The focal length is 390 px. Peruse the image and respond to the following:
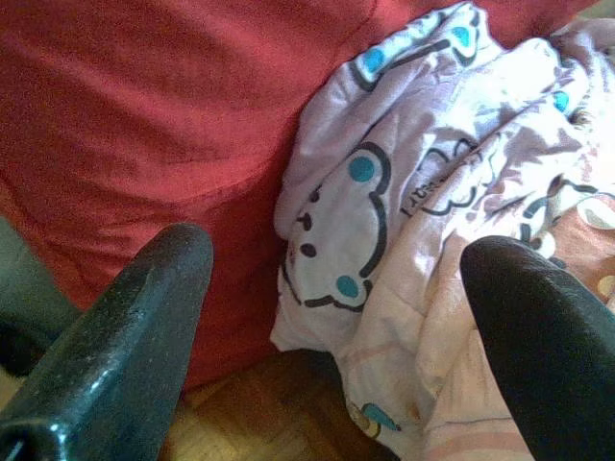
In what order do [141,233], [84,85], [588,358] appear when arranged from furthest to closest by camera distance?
[141,233], [84,85], [588,358]

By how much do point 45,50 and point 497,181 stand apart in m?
0.38

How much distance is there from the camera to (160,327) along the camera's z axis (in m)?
0.07

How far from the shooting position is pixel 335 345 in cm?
47.5

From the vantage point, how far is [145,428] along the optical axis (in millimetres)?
65

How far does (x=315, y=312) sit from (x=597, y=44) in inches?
27.65

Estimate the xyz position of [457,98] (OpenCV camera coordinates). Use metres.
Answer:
(0.143, -0.130, 0.384)

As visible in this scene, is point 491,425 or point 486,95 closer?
point 491,425

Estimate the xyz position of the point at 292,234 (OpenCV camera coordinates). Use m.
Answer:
(-0.024, 0.006, 0.469)

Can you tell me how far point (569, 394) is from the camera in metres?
0.07

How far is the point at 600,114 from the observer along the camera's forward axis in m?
0.47

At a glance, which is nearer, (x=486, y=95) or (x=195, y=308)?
(x=195, y=308)

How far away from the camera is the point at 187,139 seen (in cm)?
29.1

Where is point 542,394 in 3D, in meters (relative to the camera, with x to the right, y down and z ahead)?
(0.042, 0.030, 0.071)

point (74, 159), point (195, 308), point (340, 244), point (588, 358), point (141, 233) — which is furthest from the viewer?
point (340, 244)

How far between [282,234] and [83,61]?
0.33 metres

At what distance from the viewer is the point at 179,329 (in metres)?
0.08

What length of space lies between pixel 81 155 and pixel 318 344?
0.35 m

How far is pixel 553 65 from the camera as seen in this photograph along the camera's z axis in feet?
1.55

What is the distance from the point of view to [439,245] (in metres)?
0.37

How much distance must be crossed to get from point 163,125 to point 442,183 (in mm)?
262

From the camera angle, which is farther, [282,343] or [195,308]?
[282,343]

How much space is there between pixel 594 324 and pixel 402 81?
0.36 meters
